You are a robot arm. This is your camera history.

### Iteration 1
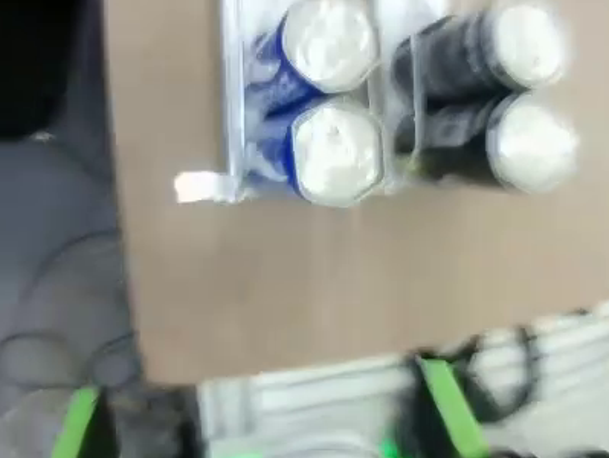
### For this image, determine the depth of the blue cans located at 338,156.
25.6 cm


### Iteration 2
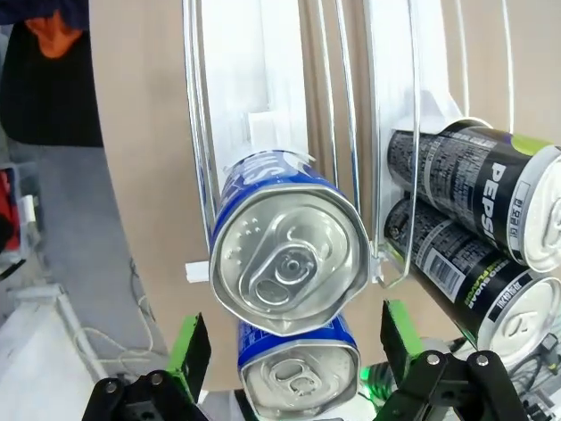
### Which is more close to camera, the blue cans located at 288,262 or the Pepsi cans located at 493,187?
The blue cans

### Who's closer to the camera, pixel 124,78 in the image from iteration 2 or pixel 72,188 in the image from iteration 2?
Pixel 124,78 in the image from iteration 2


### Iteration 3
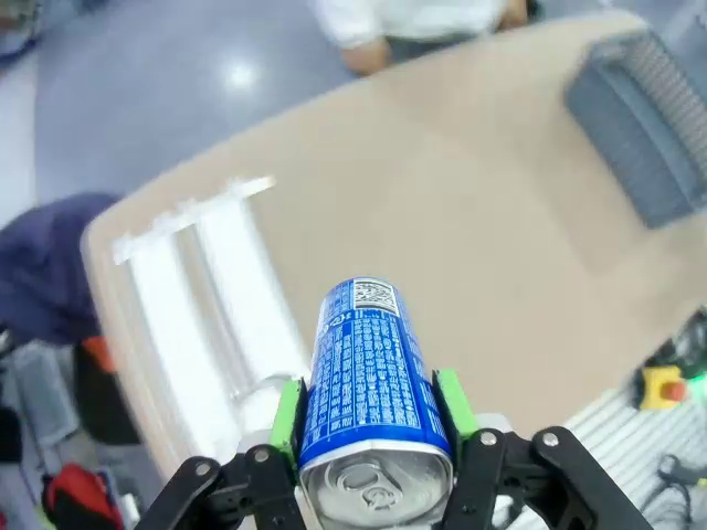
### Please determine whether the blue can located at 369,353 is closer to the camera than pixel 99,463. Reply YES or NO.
YES


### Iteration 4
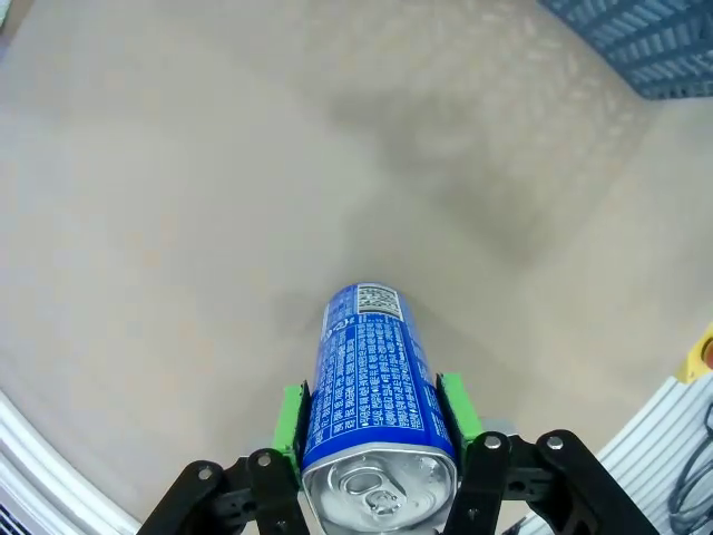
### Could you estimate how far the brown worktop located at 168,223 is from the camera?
23.2 cm

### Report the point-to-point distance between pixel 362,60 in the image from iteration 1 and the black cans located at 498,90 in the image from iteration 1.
9.4 cm

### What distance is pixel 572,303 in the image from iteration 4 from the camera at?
23.5 cm


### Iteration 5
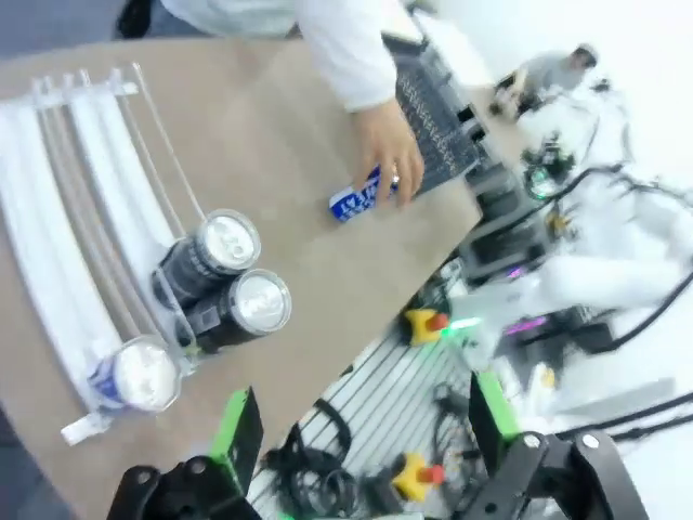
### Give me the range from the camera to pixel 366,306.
64.4 cm

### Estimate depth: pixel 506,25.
297.3 cm

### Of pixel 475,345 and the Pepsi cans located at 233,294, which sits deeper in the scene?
Pixel 475,345

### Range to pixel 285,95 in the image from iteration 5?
66.4 cm

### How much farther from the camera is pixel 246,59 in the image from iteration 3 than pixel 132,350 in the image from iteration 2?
20.0 cm

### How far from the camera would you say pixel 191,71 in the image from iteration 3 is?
152.8 cm

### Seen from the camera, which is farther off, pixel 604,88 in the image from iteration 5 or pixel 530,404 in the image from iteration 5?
Pixel 604,88 in the image from iteration 5

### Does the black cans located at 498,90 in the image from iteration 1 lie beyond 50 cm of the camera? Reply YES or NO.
NO

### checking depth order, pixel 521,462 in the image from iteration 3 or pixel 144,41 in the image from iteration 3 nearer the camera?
Pixel 521,462 in the image from iteration 3

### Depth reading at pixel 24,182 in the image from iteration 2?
104.2 cm

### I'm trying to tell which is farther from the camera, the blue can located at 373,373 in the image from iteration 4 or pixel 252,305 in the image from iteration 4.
Pixel 252,305 in the image from iteration 4

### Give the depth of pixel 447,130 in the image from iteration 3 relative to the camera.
55.1 cm

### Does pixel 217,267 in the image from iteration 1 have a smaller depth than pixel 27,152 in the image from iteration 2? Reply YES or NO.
YES

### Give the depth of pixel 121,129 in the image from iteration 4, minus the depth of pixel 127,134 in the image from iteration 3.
-126.6 cm

